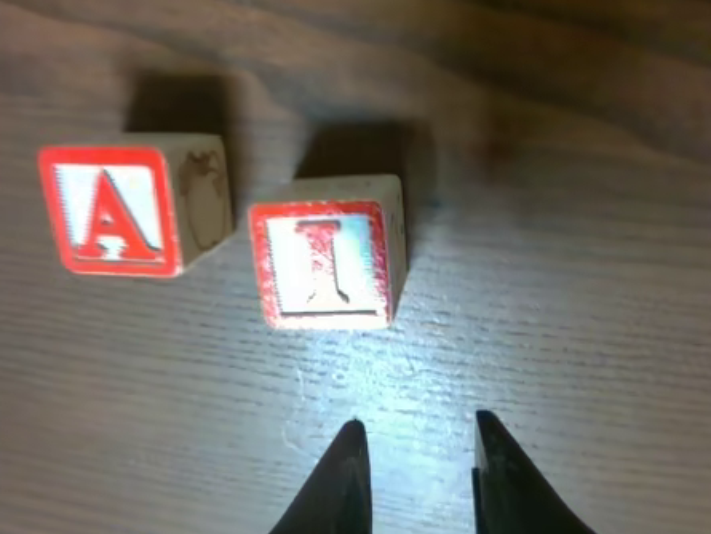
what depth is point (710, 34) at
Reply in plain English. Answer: The distance between the lens and point (710, 34) is 10.9 cm.
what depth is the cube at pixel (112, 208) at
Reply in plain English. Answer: The distance between the lens and the cube at pixel (112, 208) is 12.0 cm.
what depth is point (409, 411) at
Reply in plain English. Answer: The distance between the lens and point (409, 411) is 15.7 cm.
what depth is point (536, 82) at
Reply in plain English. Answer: The distance between the lens and point (536, 82) is 12.1 cm.
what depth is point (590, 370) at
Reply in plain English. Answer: The distance between the lens and point (590, 370) is 14.1 cm.
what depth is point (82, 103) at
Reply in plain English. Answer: The distance between the lens and point (82, 103) is 14.5 cm.
